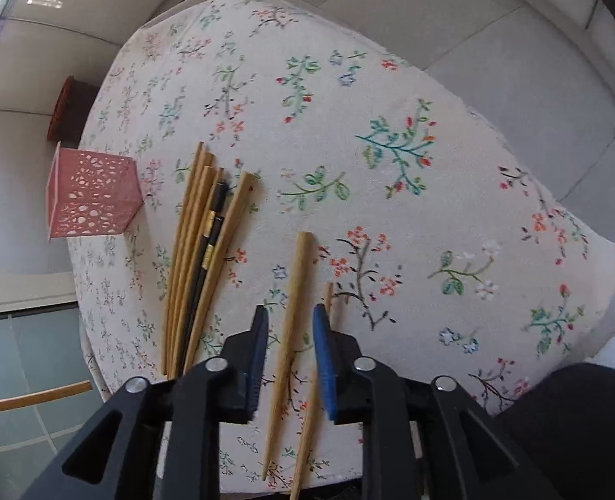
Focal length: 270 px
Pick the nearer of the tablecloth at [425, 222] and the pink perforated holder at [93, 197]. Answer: tablecloth
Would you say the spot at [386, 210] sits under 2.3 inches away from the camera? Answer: No
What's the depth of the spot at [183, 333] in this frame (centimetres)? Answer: 21.0
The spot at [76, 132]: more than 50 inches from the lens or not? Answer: No
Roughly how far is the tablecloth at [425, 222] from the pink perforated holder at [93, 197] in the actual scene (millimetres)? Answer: 269
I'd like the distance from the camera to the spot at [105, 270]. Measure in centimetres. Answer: 29.8
